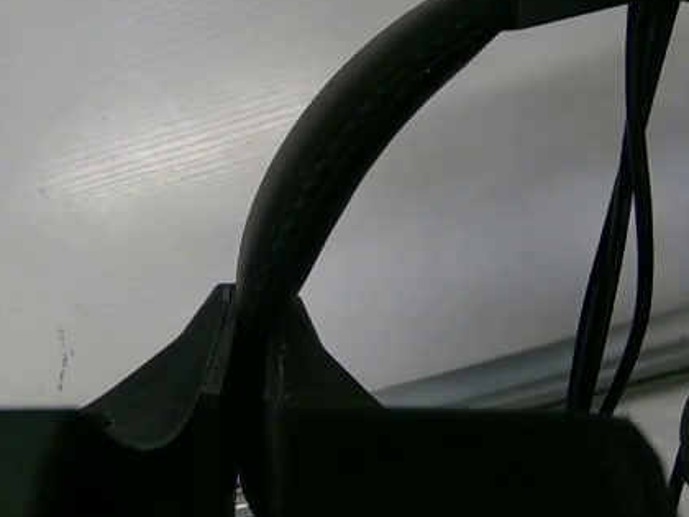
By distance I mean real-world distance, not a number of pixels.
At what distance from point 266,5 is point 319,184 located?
27.1cm

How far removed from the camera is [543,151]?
36.5 cm

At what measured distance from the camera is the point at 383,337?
0.38 meters

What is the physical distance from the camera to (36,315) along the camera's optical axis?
0.38 meters

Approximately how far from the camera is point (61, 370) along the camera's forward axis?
1.274 feet

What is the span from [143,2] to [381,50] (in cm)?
28.4

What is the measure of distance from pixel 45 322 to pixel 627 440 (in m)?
0.40

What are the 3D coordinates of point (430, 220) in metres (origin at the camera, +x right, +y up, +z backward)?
(0.048, 0.022, -0.372)

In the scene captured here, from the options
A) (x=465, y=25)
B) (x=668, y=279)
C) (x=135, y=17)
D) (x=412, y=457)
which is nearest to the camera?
(x=412, y=457)

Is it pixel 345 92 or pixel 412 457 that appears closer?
pixel 412 457

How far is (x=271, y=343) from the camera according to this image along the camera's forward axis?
10.7 centimetres

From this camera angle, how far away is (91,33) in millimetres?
354

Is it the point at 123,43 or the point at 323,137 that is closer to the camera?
the point at 323,137

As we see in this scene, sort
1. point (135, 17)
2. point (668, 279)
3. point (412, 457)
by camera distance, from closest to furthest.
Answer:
point (412, 457), point (135, 17), point (668, 279)

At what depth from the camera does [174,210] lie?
1.219 feet

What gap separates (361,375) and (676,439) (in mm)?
181

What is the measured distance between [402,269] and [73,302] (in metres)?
0.20

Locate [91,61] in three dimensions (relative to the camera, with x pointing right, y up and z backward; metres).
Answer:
(-0.147, 0.114, -0.357)

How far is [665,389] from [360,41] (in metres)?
0.26

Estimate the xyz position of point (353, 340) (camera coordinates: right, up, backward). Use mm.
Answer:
(5, -48, -384)

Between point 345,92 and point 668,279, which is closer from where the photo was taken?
point 345,92

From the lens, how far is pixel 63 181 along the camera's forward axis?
368 millimetres

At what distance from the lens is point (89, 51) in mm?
356
